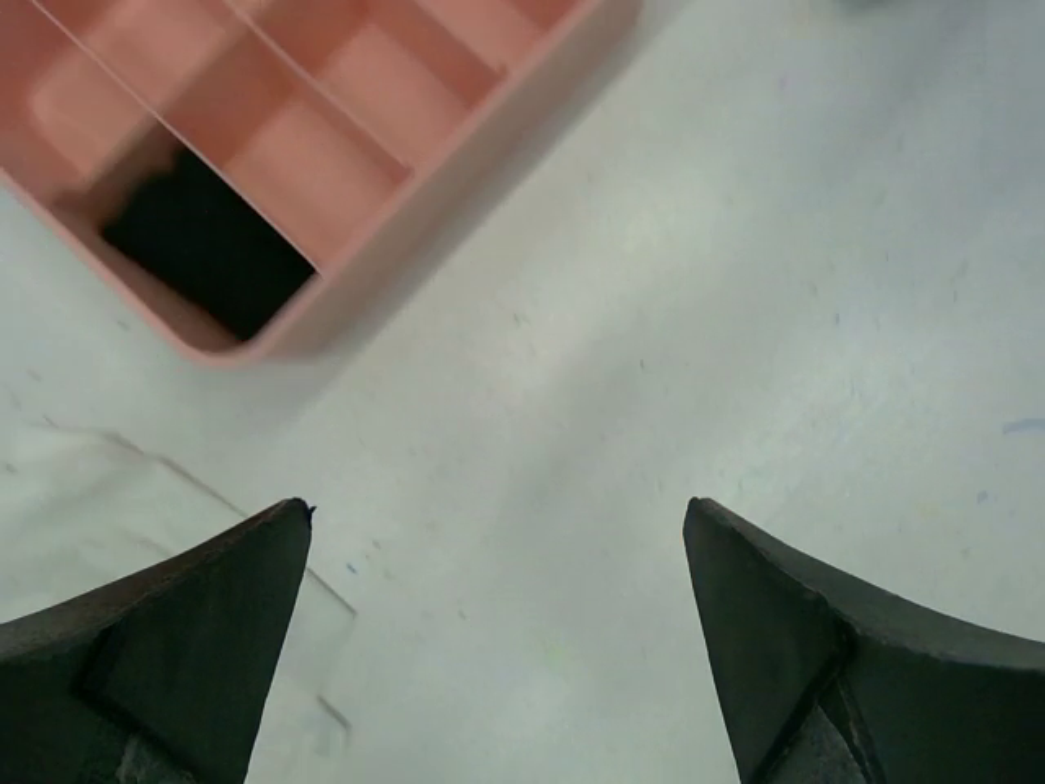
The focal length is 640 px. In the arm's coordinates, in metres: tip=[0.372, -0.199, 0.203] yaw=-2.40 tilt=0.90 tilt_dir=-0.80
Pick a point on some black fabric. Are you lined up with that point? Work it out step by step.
Black fabric: at (186, 227)
Going straight down, the gripper lands at: (526, 465)
Gap right in the picture ≈ -0.175 m
Gap up in the picture ≈ 0.123 m
Picture right, in the arm's axes = (cos(yaw), sin(yaw)) = (cos(-2.40), sin(-2.40)) = (-0.737, -0.675)
Picture up, in the arm's axes = (-sin(yaw), cos(yaw)) = (0.675, -0.737)
Move = gap right * picture right + gap up * picture up = -0.175 * (-0.737, -0.675) + 0.123 * (0.675, -0.737) = (0.212, 0.027) m
Target = tip + move = (0.372, -0.199) + (0.212, 0.027) = (0.584, -0.172) m
Distance to move = sqrt(0.212^2 + 0.027^2) = 0.214 m
Lined up (within 0.02 m)? 0.214 >= 0.02, so no
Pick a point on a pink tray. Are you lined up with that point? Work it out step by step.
Pink tray: at (350, 115)
Going straight down, the gripper lands at: (526, 465)
Gap right in the picture ≈ -0.089 m
Gap up in the picture ≈ 0.178 m
Picture right, in the arm's axes = (cos(yaw), sin(yaw)) = (cos(-2.40), sin(-2.40)) = (-0.737, -0.675)
Picture up, in the arm's axes = (-sin(yaw), cos(yaw)) = (0.675, -0.737)
Move = gap right * picture right + gap up * picture up = -0.089 * (-0.737, -0.675) + 0.178 * (0.675, -0.737) = (0.186, -0.071) m
Target = tip + move = (0.372, -0.199) + (0.186, -0.071) = (0.558, -0.270) m
Distance to move = sqrt(0.186^2 + (-0.071)^2) = 0.199 m
Lined up (within 0.02 m)? 0.199 >= 0.02, so no
